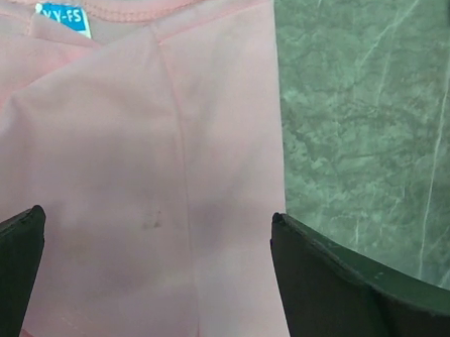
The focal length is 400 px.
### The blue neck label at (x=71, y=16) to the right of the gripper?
No.

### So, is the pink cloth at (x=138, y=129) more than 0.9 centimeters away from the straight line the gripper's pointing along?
Yes.

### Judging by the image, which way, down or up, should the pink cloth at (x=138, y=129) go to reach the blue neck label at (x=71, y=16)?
Up.

